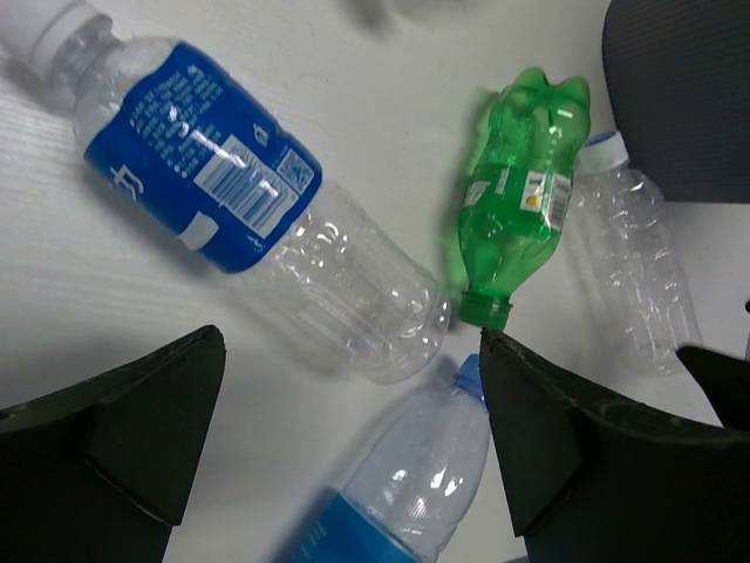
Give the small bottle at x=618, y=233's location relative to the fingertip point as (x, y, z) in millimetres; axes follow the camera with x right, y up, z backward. 199, 57, -202
